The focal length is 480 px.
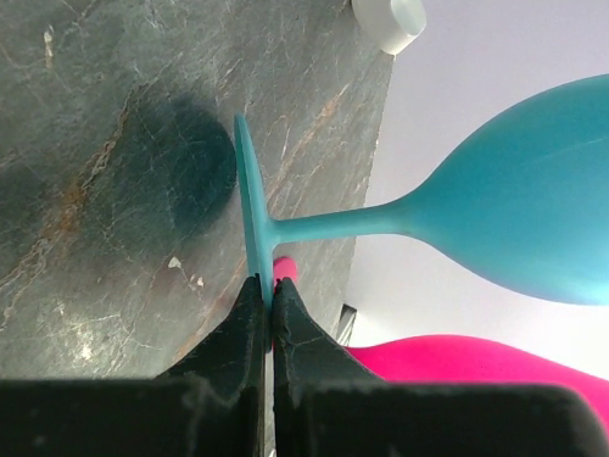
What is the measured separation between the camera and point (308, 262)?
0.313m

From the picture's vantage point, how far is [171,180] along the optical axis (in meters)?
0.143

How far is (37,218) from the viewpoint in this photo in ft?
0.333

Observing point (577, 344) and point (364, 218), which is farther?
point (577, 344)

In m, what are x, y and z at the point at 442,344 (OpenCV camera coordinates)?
(0.069, 0.058, 0.241)

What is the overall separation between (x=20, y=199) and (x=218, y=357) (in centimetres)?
5.4

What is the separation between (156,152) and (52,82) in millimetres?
40

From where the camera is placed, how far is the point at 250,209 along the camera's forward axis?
14.0 centimetres

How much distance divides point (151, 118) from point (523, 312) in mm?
422

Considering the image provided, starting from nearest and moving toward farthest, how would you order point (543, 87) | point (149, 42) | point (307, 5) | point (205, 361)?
1. point (205, 361)
2. point (149, 42)
3. point (307, 5)
4. point (543, 87)

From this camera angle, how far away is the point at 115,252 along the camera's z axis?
130 mm

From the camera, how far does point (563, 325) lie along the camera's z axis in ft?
1.441

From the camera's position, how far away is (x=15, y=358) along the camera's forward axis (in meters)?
0.109

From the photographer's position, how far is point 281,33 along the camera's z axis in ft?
0.567

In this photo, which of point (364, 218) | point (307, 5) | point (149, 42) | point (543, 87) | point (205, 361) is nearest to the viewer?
point (205, 361)

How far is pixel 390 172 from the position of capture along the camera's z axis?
41.6cm

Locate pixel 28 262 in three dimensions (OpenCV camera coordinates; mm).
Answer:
(-62, 8, 103)

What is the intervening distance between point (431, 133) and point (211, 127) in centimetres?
26.4

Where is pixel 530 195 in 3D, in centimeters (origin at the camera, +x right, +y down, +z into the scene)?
(6.4, -0.9, 13.9)

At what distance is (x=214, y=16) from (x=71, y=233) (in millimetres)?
72

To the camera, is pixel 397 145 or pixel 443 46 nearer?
pixel 443 46

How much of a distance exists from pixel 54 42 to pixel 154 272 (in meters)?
0.079

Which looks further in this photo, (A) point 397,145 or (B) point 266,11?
(A) point 397,145
